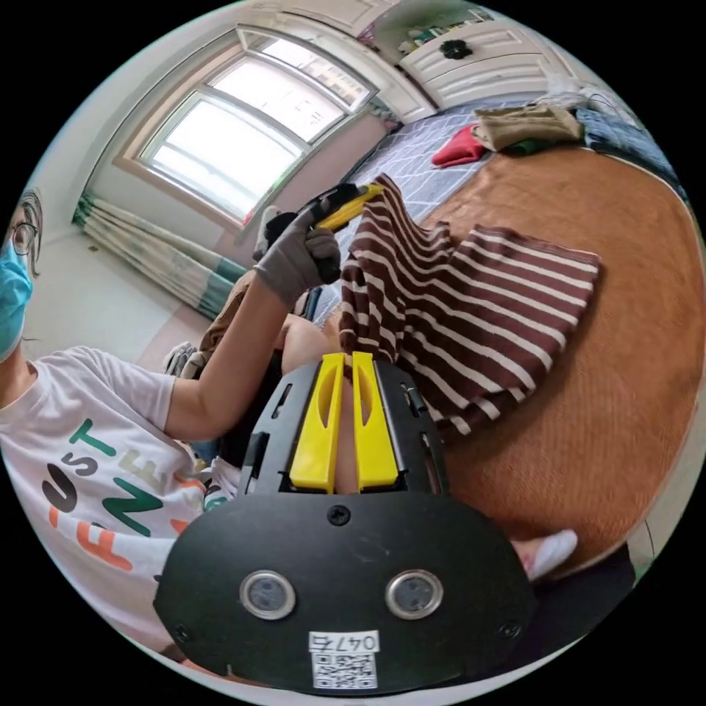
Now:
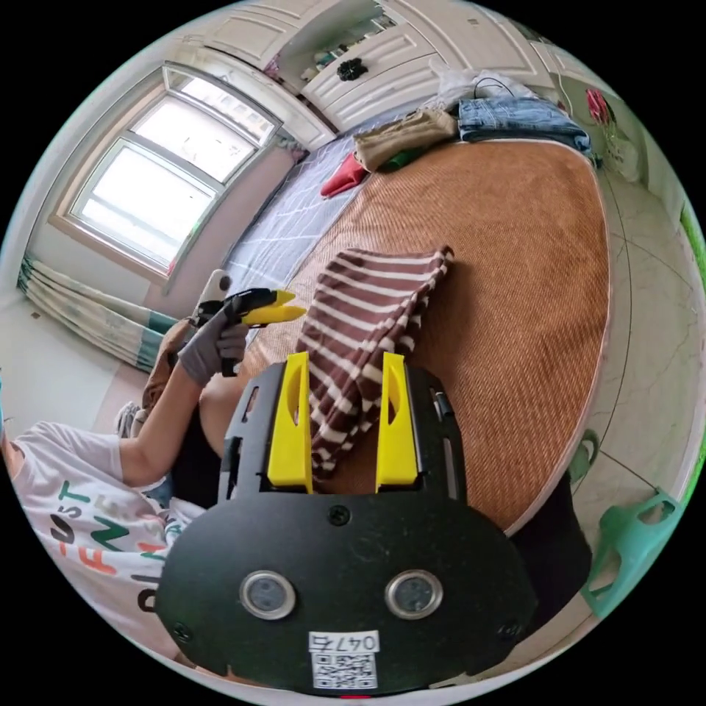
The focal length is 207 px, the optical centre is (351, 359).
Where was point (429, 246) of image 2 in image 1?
[583, 245]
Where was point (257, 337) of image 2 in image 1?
hidden
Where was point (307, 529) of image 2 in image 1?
on the gripper
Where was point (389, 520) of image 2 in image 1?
on the gripper
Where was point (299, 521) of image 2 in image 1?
on the gripper
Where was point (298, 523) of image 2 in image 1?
on the gripper
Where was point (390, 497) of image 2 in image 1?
on the gripper
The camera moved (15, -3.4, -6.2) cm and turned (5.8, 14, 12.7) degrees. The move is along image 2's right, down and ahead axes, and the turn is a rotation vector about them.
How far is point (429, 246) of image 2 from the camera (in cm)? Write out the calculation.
Same point in image 1: (583, 245)
Lens distortion: too large to triangulate
Depth by eye ≈ 37.7 cm
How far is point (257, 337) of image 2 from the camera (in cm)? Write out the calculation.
Same point in image 1: hidden, so can't triangulate
Depth by eye ≈ 70.6 cm
